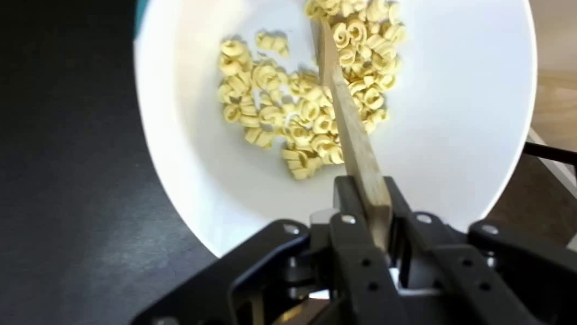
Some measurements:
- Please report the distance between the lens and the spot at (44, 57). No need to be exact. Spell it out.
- Three hundred sixty-three millimetres.
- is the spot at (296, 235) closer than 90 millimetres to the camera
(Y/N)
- N.
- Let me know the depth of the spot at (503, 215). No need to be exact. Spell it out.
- One thousand six hundred thirty-three millimetres.
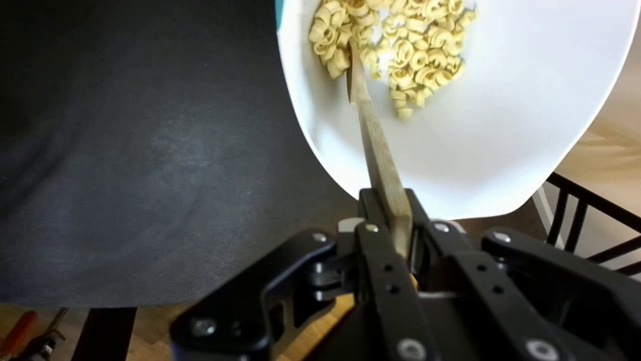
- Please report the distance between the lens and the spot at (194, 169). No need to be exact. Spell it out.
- Four hundred thirty-two millimetres.
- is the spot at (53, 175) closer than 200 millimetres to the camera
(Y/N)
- N.
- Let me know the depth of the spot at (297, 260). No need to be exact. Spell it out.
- One hundred ten millimetres.
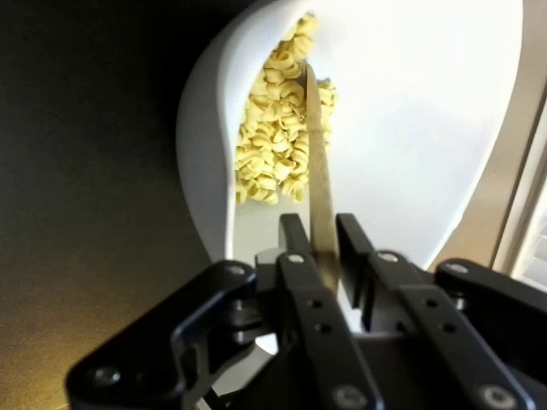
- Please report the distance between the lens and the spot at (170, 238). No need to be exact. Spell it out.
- Three hundred eighty-eight millimetres.
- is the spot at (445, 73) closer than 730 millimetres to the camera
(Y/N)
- Y.
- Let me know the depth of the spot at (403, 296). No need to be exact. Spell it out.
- One hundred five millimetres.
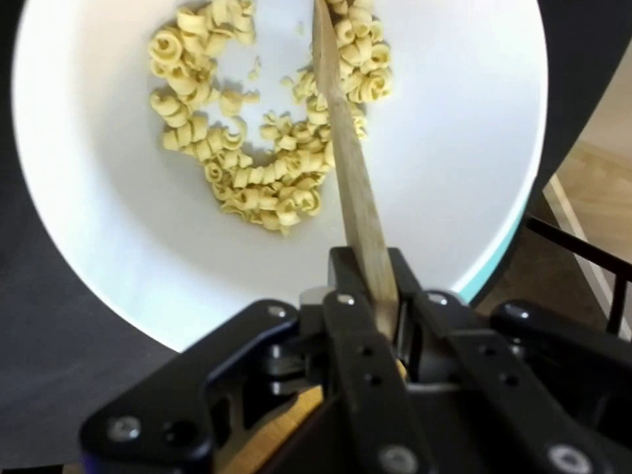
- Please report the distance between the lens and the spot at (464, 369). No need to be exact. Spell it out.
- Ninety-nine millimetres.
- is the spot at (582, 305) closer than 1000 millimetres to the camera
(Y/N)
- N.
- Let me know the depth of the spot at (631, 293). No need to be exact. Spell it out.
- Nine hundred sixteen millimetres.
